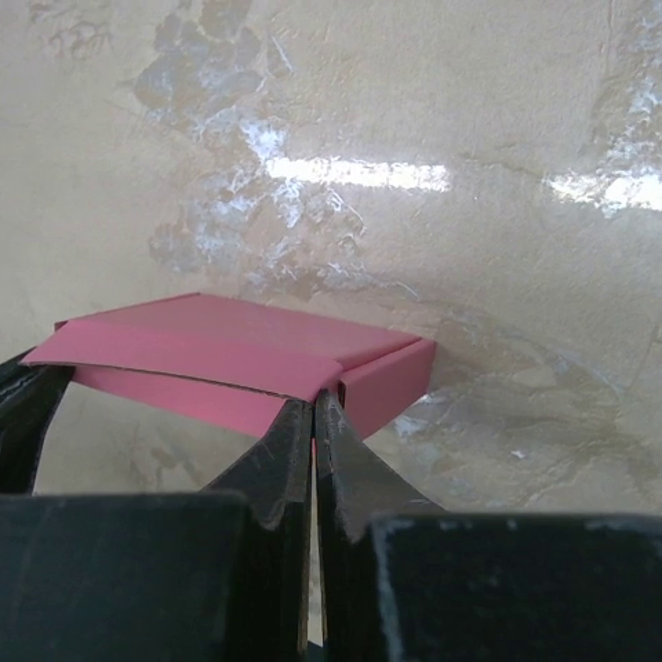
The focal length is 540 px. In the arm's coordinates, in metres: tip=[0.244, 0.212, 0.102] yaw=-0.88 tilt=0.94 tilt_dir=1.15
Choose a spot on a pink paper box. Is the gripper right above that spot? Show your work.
Pink paper box: at (214, 359)
Where the gripper would land: (373, 386)
Offset right in the image ≈ -0.041 m
Offset up in the image ≈ 0.010 m
Image right, in the arm's axes = (cos(yaw), sin(yaw)) = (cos(-0.88), sin(-0.88)) = (0.637, -0.771)
Image up, in the arm's axes = (-sin(yaw), cos(yaw)) = (0.771, 0.637)
Move = offset right * image right + offset up * image up = -0.041 * (0.637, -0.771) + 0.010 * (0.771, 0.637) = (-0.018, 0.038) m
New position = tip + move = (0.244, 0.212) + (-0.018, 0.038) = (0.226, 0.250) m
Length of the move = sqrt((-0.018)^2 + 0.038^2) = 0.042 m
Lined up (within 0.02 m)? 0.042 >= 0.02, so no
